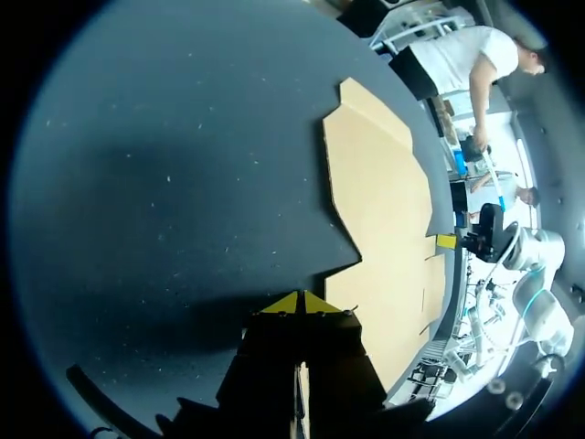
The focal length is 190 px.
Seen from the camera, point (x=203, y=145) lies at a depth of 8.0 centimetres.
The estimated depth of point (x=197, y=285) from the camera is 7.5 centimetres.
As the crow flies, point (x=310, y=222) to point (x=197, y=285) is 7.4 centimetres.
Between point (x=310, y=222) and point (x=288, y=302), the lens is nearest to point (x=288, y=302).
